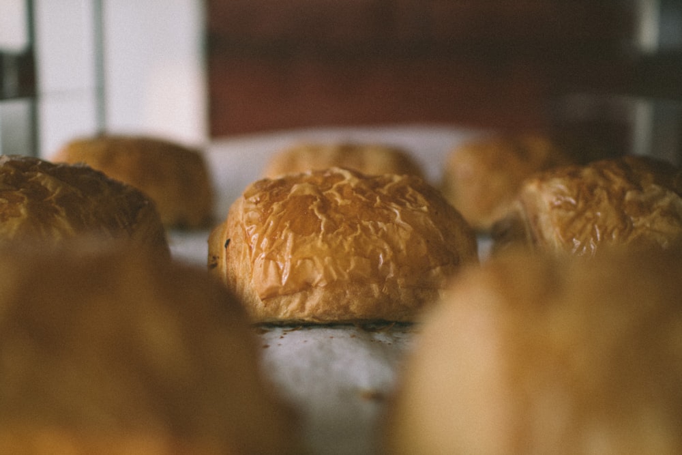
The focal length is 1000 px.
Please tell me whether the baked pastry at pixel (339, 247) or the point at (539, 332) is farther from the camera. the baked pastry at pixel (339, 247)
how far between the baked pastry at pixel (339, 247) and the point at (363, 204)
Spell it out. two centimetres
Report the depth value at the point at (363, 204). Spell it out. thirty-nine centimetres
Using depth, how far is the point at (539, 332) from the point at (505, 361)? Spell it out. one centimetre
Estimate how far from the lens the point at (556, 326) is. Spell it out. twenty-four centimetres
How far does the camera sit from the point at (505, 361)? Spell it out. twenty-four centimetres
